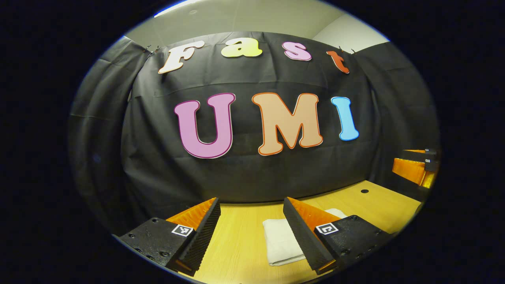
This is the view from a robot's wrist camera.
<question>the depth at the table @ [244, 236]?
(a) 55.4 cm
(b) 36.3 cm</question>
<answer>(b) 36.3 cm</answer>
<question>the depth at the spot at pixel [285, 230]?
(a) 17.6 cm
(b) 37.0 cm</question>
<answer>(b) 37.0 cm</answer>
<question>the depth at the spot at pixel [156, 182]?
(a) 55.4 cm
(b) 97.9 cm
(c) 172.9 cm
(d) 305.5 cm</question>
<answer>(a) 55.4 cm</answer>
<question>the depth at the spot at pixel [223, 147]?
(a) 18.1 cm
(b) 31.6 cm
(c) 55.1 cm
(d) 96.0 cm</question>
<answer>(c) 55.1 cm</answer>
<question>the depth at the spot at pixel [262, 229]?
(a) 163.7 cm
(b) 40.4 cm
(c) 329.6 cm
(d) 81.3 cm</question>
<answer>(b) 40.4 cm</answer>
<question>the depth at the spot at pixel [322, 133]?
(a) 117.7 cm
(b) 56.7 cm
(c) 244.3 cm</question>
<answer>(b) 56.7 cm</answer>
